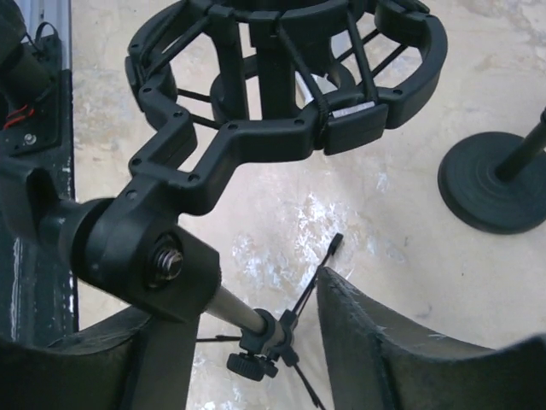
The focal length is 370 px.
Does point (515, 275) lie beyond 540 mm of the camera? Write 1 for yes and 0 for no. Answer: 0
What's the length of the vector from point (519, 250) to point (219, 352)? A rough figure will do. Answer: 299 mm.
Distance of point (337, 241) from the lens? A rough figure will do. Answer: 370 mm.
Please tell me the depth of point (519, 250) as seen from the camera. A rough figure will do. Answer: 352 mm.
Camera distance of point (39, 263)? A rough figure will do. Answer: 402 mm.
What's the z-distance of point (473, 315) from the camera? A rough figure will do. Answer: 334 mm.
What's the depth of point (219, 352) in this frame? A rough figure will do. Answer: 348 mm.
